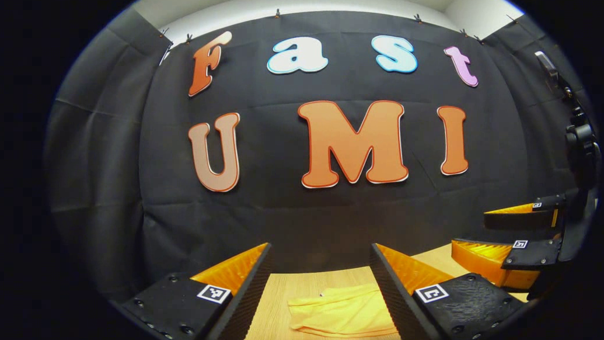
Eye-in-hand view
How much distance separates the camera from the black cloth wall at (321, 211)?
About 0.619 meters

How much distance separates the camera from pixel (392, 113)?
About 0.561 meters

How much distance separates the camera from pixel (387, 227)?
About 0.586 meters

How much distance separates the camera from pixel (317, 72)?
About 0.599 meters

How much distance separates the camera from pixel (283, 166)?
About 0.612 meters

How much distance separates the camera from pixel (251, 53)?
About 0.605 meters

